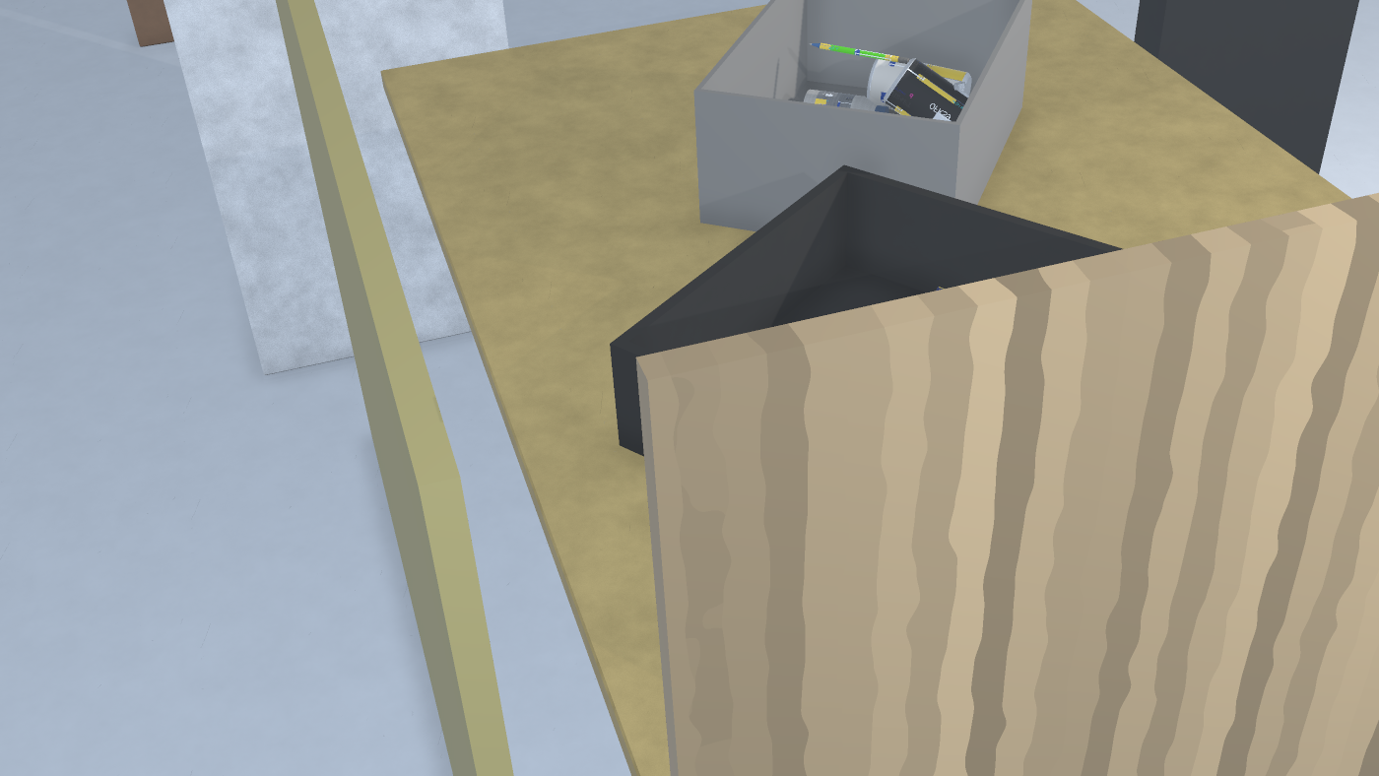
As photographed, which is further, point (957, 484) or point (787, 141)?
point (787, 141)

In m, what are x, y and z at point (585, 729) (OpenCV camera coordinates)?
(-0.139, 0.455, 2.000)

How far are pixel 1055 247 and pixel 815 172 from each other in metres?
0.305

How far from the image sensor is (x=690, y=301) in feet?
4.715

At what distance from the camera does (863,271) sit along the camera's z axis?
1665 mm

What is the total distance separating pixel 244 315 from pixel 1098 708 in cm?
220.8

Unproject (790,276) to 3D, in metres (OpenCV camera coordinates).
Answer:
(0.106, -0.118, 1.581)

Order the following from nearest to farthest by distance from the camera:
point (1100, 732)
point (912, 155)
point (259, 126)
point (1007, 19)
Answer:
point (1100, 732) < point (912, 155) < point (1007, 19) < point (259, 126)

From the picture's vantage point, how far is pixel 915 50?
1973 millimetres

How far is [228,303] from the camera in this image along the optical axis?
9.449ft

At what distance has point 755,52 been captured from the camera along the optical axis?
182.9 centimetres

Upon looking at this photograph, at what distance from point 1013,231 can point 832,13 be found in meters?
0.596

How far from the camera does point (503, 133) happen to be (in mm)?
1979

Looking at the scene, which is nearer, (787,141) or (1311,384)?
(1311,384)

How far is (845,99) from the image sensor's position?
1.901 metres

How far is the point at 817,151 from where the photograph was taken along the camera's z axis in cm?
165.6

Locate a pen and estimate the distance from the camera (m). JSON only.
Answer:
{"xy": [861, 52], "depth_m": 1.877}

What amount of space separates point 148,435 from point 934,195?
1.570m
